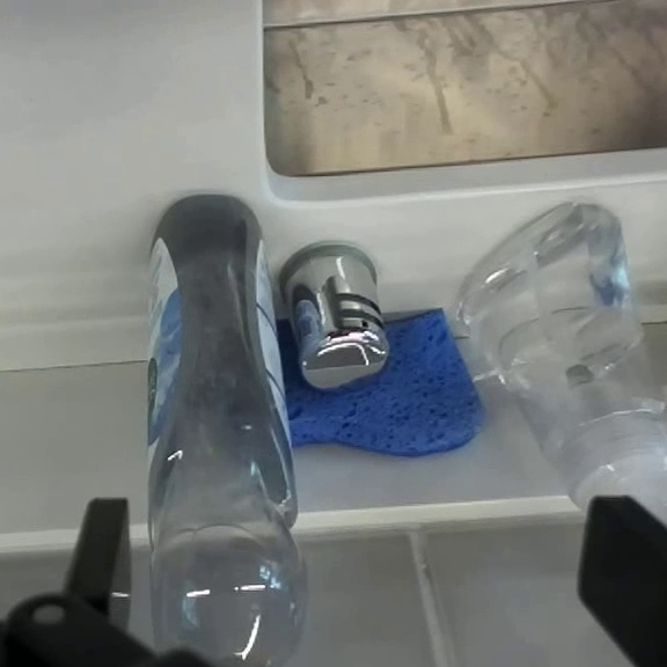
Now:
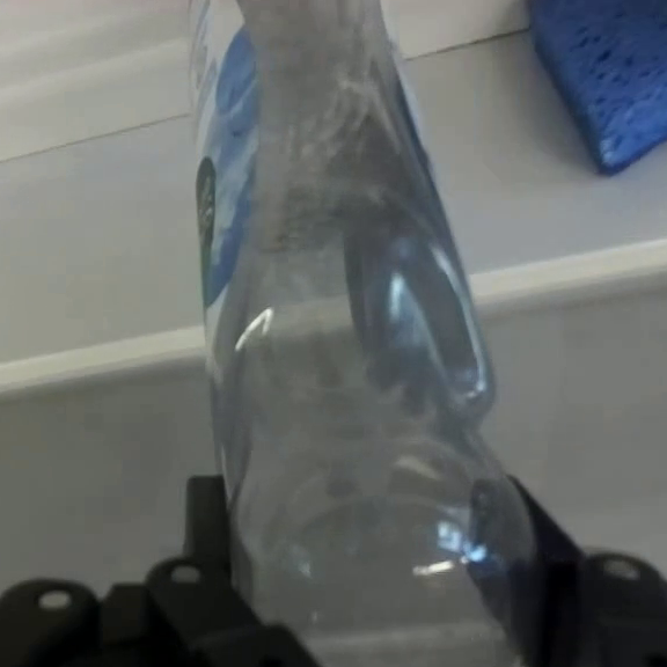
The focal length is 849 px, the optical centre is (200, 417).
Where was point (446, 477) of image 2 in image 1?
moved
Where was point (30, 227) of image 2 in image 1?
out of view
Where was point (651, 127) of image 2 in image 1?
hidden
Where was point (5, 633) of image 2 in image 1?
on the gripper
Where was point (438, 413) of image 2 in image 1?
moved
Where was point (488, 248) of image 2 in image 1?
hidden
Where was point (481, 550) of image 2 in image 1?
moved
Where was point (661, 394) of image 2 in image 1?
hidden
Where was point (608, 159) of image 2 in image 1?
hidden
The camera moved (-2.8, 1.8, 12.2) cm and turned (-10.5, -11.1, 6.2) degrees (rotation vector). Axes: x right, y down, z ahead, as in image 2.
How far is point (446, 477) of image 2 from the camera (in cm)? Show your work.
In image 1: it moved, so can't triangulate
Depth by eye ≈ 13.8 cm
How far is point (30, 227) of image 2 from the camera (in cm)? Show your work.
In image 1: out of view, so can't triangulate
Depth by eye ≈ 31.9 cm
